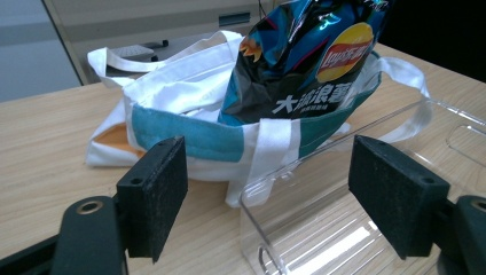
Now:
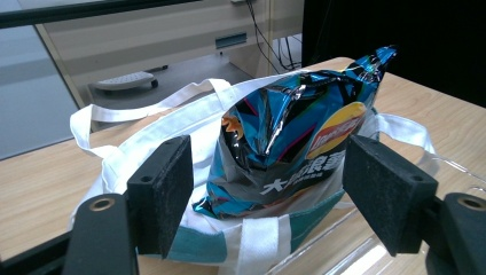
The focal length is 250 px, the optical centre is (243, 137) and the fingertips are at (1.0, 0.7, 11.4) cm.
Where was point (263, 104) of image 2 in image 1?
[284, 16]
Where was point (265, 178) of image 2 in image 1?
[279, 88]
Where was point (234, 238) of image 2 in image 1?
[251, 135]
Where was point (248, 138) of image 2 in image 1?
[266, 55]
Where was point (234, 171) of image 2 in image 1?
[249, 91]
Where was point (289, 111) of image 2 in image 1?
[308, 13]
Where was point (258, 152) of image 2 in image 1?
[276, 63]
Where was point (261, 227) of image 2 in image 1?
[277, 125]
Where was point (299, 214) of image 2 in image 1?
[309, 121]
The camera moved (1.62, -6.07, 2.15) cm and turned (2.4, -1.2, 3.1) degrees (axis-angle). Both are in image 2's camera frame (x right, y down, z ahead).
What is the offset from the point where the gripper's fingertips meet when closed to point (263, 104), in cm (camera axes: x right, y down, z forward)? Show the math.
In image 1: (284, 16)
Lens distortion: small
Without the rotation = (284, 16) rotated by (-2.4, 1.2, -3.1) degrees = (282, 26)
Disparity in y = 26 - 104 = -78 px
Pixels from centre = 26 - 137 = -111 px
Depth = (focal length × move down - pixels from centre × move ahead) / disparity = (250 × (-6.07) - (-111) × 2.15) / (-78) = (-1517.5 - (-238.65)) / (-78) = -1278.85 / (-78) = 16.4 cm
Right of the camera = (x - centre x) × depth / focal length = (263 - 243) × 16.4 / 250 = 1.3 cm
Down from the camera = (y - centre y) × depth / focal length = (104 - 137) × 16.4 / 250 = -2.2 cm
From the fingertips = (right, down, depth) - fingertips = (1.3, -2.2, 16.4) - (1.0, 0.7, 11.4) = (0.3, -2.9, 5.0) cm
Between the fingers? no
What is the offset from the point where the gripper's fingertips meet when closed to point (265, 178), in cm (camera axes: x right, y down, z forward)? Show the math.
In image 1: (279, 88)
Lens distortion: small
Without the rotation = (279, 88) rotated by (-2.4, 1.2, -3.1) degrees = (282, 97)
Disparity in y = 97 - 178 = -81 px
Pixels from centre = 97 - 137 = -40 px
Depth = (focal length × move down - pixels from centre × move ahead) / disparity = (250 × (-6.07) - (-40) × 2.15) / (-81) = (-1517.5 - (-86)) / (-81) = -1431.5 / (-81) = 17.7 cm
Right of the camera = (x - centre x) × depth / focal length = (265 - 243) × 17.7 / 250 = 1.6 cm
Down from the camera = (y - centre y) × depth / focal length = (178 - 137) × 17.7 / 250 = 2.9 cm
From the fingertips = (right, down, depth) - fingertips = (1.6, 2.9, 17.7) - (1.0, 0.7, 11.4) = (0.6, 2.2, 6.3) cm
Between the fingers? no
